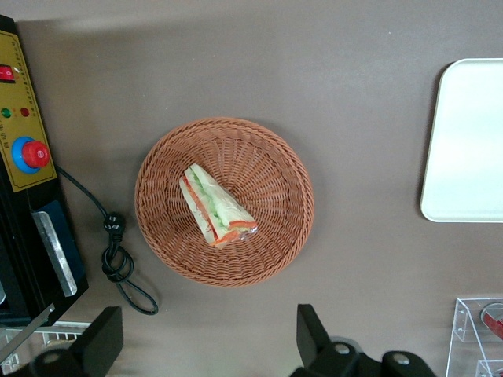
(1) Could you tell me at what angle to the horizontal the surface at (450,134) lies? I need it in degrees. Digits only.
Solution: 0
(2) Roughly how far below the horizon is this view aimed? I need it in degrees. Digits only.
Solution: 74
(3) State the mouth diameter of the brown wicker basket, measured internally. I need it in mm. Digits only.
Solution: 273
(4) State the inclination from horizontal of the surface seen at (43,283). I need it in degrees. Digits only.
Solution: 88
